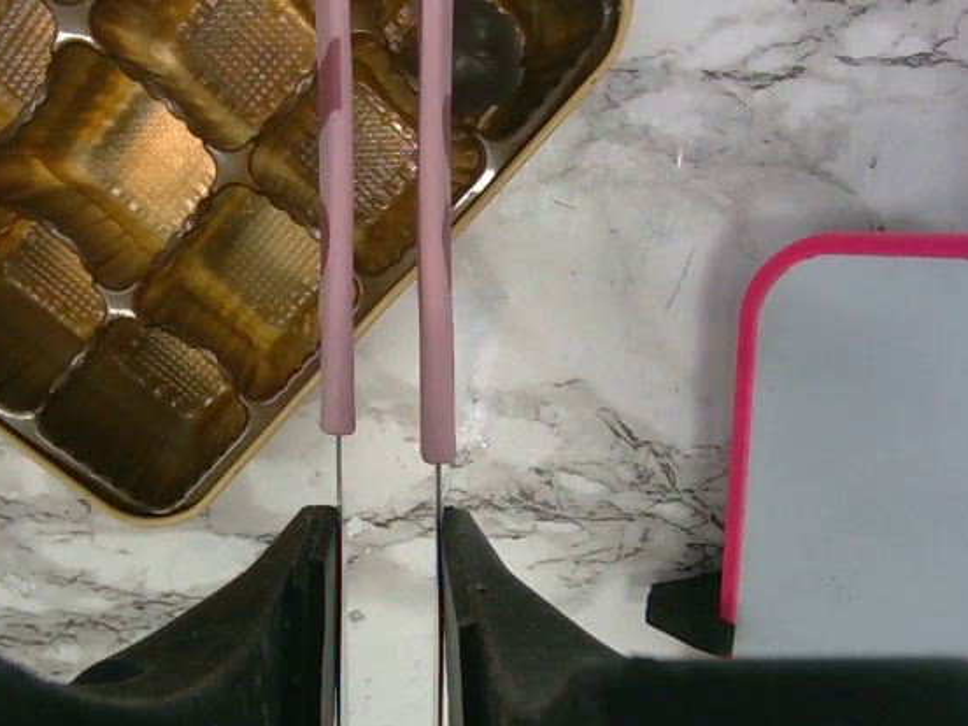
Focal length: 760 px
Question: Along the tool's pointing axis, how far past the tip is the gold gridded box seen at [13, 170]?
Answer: Looks like 8.3 centimetres.

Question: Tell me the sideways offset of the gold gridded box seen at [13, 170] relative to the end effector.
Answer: 9.2 centimetres to the left, approximately.

